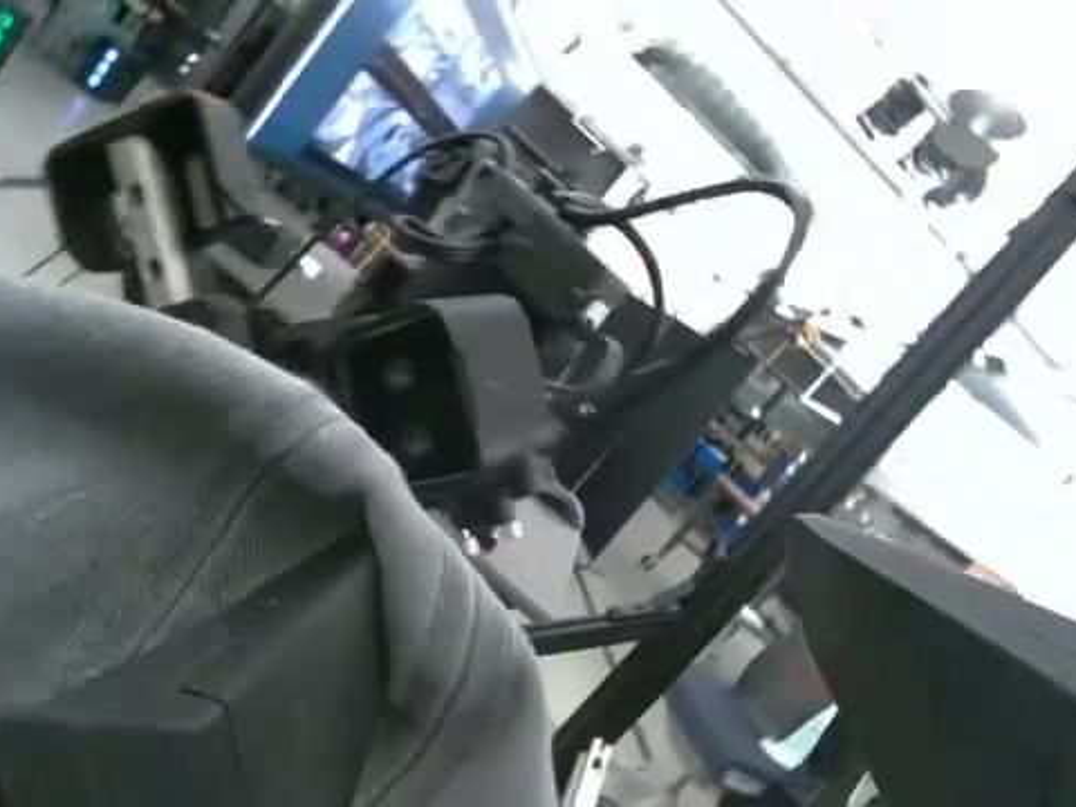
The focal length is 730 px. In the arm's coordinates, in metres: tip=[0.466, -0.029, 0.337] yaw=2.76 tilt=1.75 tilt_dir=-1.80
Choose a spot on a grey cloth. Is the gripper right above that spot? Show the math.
Grey cloth: at (66, 539)
Spot straight below the gripper: (496, 645)
Error right in the picture ≈ -0.058 m
Error up in the picture ≈ -0.012 m, after correcting for the viewing angle (in raw pixels, the point is above the landing spot)
Picture right, in the arm's axes = (cos(yaw), sin(yaw)) = (cos(2.76), sin(2.76)) = (-0.928, 0.372)
Picture up, in the arm's axes = (-sin(yaw), cos(yaw)) = (-0.372, -0.928)
Move = error right × picture right + error up × picture up = -0.058 × (-0.928, 0.372) + (-0.012) × (-0.372, -0.928) = (0.058, -0.010) m
Target = tip + move = (0.466, -0.029) + (0.058, -0.010) = (0.524, -0.039) m
Distance to move = √(0.058² + (-0.010)²) = 0.059 m
Lined up (within 0.02 m)? 0.059 ≥ 0.02, so no
